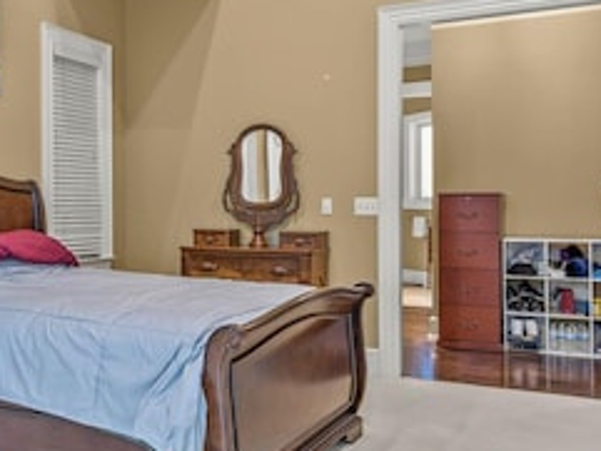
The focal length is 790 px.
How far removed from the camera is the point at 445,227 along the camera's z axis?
708 cm

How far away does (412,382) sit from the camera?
5346 millimetres

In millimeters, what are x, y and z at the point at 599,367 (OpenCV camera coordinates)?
(2063, 1017, 6246)

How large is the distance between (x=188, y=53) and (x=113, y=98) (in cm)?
66

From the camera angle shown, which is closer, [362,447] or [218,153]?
[362,447]

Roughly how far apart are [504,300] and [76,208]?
11.8 feet

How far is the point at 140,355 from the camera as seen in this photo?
2.65m

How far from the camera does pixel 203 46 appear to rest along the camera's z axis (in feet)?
19.2

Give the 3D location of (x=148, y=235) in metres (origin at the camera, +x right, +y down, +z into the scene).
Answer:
(-1.19, 0.08, 6.03)

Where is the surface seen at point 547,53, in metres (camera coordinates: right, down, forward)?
(1.94, -1.41, 7.05)

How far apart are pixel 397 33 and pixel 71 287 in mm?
3017

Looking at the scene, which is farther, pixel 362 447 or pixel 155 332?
pixel 362 447

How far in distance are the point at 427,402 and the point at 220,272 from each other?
163 centimetres

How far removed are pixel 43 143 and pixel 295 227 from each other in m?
1.86

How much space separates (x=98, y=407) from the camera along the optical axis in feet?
8.82

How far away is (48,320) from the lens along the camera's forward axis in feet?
9.38

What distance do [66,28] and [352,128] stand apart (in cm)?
210

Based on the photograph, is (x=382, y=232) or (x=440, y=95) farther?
(x=440, y=95)

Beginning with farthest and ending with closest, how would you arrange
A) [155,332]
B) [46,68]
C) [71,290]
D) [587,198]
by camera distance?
1. [587,198]
2. [46,68]
3. [71,290]
4. [155,332]

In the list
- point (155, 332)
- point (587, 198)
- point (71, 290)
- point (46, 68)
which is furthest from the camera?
point (587, 198)

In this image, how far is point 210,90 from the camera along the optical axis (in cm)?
585

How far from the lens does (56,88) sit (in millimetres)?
5286

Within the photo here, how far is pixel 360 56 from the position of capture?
549 cm
